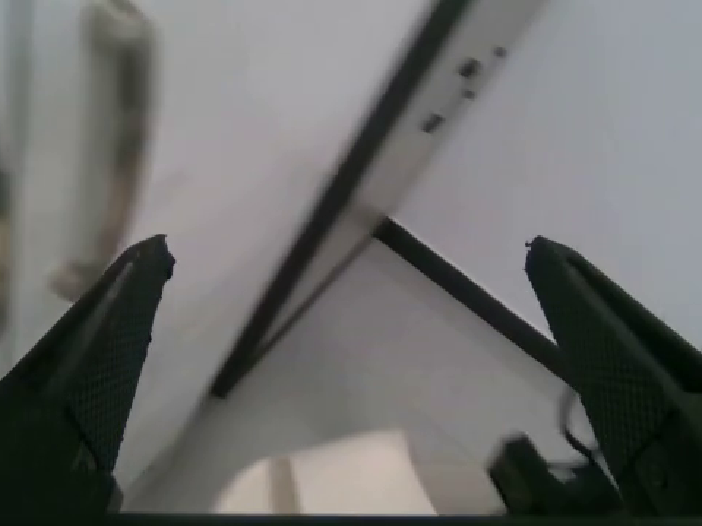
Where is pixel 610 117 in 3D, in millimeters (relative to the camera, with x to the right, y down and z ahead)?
(445, -251, 863)

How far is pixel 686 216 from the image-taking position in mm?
903

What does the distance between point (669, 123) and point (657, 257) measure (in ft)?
0.83

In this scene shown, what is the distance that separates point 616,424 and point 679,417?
18mm

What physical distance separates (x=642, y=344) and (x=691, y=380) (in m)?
0.01

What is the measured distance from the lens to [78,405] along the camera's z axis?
0.08 metres

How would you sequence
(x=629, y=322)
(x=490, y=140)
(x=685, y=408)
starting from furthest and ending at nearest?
(x=490, y=140)
(x=629, y=322)
(x=685, y=408)

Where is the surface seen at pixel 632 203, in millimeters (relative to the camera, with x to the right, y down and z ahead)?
(515, -109, 922)

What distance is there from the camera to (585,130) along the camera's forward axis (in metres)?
0.89

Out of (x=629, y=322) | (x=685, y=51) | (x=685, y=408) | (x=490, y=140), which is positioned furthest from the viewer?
(x=490, y=140)

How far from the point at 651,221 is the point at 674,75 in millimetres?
256

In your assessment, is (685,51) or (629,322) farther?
(685,51)

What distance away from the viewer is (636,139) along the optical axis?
0.87 meters

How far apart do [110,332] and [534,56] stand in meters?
0.92

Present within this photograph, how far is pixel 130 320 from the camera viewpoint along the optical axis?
3.94 inches

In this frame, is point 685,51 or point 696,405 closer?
point 696,405

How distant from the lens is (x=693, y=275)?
3.091 feet

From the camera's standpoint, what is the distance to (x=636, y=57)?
80.1 centimetres

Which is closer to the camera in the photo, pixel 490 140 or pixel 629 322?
pixel 629 322

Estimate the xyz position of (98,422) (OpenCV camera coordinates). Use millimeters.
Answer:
(-46, 29, 83)

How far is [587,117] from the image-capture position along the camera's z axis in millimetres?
877

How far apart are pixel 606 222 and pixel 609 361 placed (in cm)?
96.8

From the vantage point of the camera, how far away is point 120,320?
0.309ft
